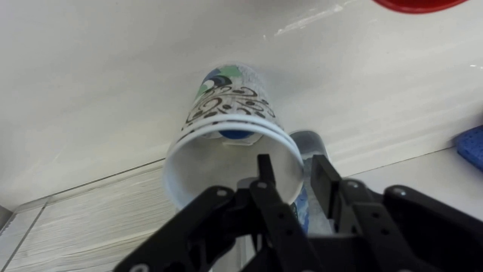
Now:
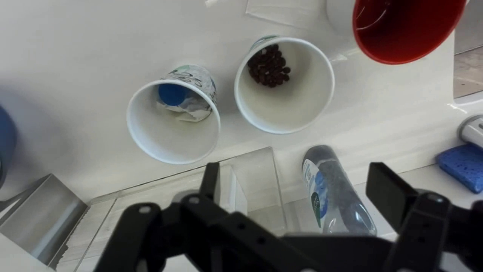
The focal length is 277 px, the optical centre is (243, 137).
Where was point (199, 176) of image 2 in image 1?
[147, 177]
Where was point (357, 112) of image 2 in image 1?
[352, 85]
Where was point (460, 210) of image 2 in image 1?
on the gripper
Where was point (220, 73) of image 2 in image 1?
[151, 37]
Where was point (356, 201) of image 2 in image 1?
hidden
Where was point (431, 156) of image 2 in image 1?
[446, 138]
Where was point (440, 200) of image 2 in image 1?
on the gripper
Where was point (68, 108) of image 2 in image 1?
out of view
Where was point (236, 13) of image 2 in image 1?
out of view
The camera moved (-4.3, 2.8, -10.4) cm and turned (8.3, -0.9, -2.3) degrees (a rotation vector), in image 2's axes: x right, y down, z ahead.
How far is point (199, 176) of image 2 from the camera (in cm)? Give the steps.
In image 1: (147, 177)
Lens distortion: small
Corrected for the turn = (147, 177) rotated by (-8.3, 0.9, 2.3) degrees = (147, 215)
Parallax in x = 147 - 199 = -52 px
Pixels from centre = 147 - 243 = -96 px
Depth = (focal length * move right - pixels from centre * move ahead) / parallax = (277 * (-4.3) - (-96) * (-10.4)) / (-52) = (-1191.1 - 998.4) / (-52) = -2189.5 / (-52) = 42.1 cm
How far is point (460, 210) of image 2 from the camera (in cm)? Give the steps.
In image 1: it moves with the camera, so can't triangulate
Depth ≈ 11.6 cm
